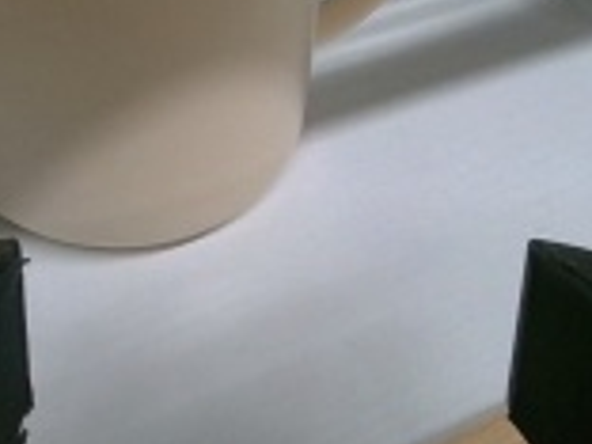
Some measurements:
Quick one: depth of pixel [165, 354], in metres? 0.165
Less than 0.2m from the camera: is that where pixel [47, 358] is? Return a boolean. True
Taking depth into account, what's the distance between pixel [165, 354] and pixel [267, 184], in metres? 0.047
